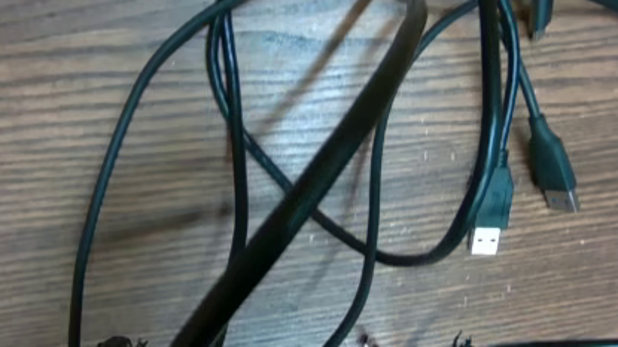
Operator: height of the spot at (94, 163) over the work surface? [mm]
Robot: About 0 millimetres
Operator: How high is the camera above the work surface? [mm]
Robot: About 204 millimetres
